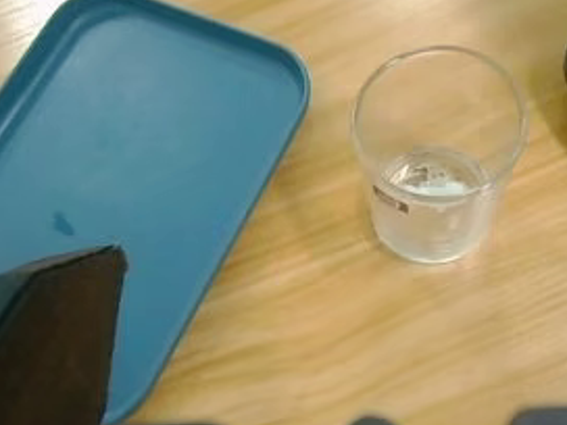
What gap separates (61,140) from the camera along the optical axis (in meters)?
0.384

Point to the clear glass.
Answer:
(440, 151)

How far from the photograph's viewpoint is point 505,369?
28.3 centimetres

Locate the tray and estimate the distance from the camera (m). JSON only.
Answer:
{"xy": [107, 171], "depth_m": 0.370}

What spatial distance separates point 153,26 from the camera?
40.6cm

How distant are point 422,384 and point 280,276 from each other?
0.093 meters

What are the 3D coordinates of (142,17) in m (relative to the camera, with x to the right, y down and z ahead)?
(-0.084, -0.117, 0.410)

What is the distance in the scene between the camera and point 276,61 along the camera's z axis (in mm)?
377

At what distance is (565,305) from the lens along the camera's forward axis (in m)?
0.290

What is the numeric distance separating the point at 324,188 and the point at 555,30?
0.536ft

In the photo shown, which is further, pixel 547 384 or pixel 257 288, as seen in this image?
pixel 257 288

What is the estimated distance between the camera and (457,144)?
1.093ft

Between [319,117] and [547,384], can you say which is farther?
[319,117]

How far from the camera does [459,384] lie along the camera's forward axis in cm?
28.5

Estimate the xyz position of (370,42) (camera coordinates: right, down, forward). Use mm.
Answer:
(52, -99, 376)

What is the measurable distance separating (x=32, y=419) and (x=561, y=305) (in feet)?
0.876

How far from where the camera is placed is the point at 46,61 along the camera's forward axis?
406 mm

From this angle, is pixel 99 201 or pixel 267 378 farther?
pixel 99 201

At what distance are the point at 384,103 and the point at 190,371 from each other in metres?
0.162
